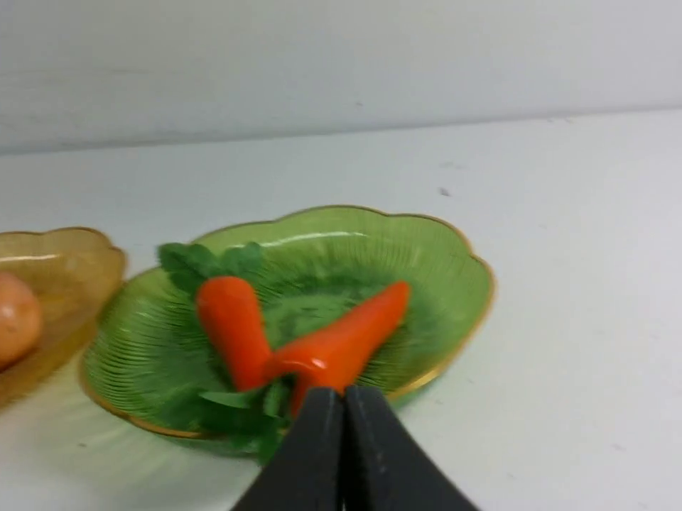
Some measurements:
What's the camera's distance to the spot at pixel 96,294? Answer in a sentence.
Judging by eye, the spot at pixel 96,294 is 46.9 cm from the camera.

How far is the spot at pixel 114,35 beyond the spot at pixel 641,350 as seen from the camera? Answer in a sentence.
The spot at pixel 114,35 is more remote from the camera than the spot at pixel 641,350 by 43.3 cm.

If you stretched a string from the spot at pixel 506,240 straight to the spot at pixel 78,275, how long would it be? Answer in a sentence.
From the spot at pixel 506,240 to the spot at pixel 78,275 it is 33.9 cm.

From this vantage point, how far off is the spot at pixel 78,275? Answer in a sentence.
Judging by eye, the spot at pixel 78,275 is 50.8 cm from the camera.

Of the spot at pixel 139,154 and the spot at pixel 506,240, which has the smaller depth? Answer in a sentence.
From the camera's viewpoint, the closer of the spot at pixel 139,154 and the spot at pixel 506,240 is the spot at pixel 506,240.

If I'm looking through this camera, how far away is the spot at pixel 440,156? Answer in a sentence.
Relative to the camera, the spot at pixel 440,156 sits at a depth of 68.8 cm.

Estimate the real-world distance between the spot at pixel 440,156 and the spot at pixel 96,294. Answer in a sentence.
A straight line from the spot at pixel 440,156 to the spot at pixel 96,294 would be 38.4 cm long.

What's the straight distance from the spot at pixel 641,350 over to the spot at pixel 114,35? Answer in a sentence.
The spot at pixel 641,350 and the spot at pixel 114,35 are 70.9 cm apart.

